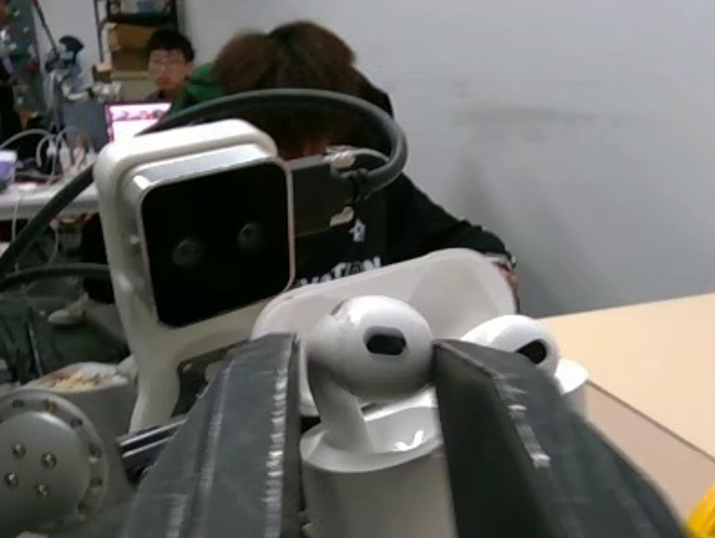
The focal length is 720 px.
* **distance the earbud located at (364, 345) to pixel (243, 171):** 3.5 inches
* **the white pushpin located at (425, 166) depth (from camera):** no white pushpin visible
